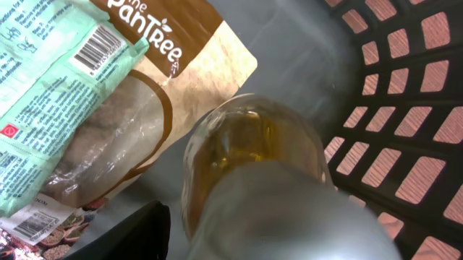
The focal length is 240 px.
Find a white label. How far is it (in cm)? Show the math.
Location: (103, 43)
Endpoints: (79, 68), (114, 32)
Span in pixels = sqrt((114 - 79)^2 + (68 - 32)^2) = 50 px
True span: about 2.8 cm
Distance from the camera = focal length * true span / span in pixels = 240 * 2.8 / 50 = 13.4 cm
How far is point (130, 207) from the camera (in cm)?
18.3
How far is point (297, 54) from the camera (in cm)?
20.0
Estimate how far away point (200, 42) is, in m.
0.160
